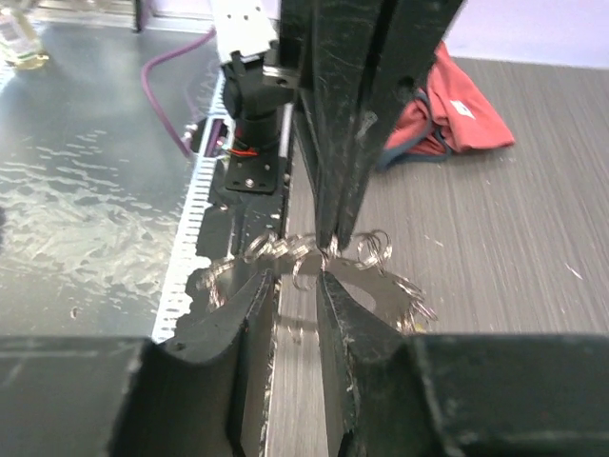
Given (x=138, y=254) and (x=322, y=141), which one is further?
(x=138, y=254)

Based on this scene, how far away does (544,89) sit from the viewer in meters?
0.649

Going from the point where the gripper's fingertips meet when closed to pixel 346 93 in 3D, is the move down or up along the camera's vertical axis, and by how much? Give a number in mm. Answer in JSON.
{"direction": "up", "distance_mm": 72}

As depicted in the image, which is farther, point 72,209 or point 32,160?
point 32,160

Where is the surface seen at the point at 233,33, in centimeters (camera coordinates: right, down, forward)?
(-7.2, -21.8, 40.7)

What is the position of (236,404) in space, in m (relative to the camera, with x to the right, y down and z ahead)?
(-0.013, 0.035, 0.076)

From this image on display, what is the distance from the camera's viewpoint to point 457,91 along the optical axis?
55.5cm

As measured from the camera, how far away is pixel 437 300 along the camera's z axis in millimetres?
447

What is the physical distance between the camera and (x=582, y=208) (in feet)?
1.716

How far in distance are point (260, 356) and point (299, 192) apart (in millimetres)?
412

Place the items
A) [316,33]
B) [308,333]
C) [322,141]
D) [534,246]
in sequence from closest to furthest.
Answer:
[316,33] < [322,141] < [308,333] < [534,246]

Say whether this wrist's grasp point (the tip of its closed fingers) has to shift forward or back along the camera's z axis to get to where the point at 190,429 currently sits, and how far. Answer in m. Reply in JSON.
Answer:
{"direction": "back", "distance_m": 0.093}

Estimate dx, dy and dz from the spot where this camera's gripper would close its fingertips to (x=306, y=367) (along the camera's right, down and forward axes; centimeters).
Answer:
(1.0, 12.8, 25.3)

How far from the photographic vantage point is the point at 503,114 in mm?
613

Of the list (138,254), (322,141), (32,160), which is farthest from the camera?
(32,160)

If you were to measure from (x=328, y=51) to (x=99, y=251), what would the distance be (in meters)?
0.423

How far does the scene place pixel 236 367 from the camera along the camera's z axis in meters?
0.076

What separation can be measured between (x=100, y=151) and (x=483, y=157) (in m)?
0.568

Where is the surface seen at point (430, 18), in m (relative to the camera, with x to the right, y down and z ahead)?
(0.044, -0.072, 0.124)

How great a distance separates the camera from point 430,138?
1.793 feet

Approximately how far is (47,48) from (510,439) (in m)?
0.840

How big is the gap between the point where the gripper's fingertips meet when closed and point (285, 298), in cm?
29.8

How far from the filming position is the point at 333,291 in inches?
4.59

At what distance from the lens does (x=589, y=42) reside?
0.702 metres

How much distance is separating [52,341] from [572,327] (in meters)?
0.539

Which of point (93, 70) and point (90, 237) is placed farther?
point (93, 70)

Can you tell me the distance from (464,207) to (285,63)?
0.407 m
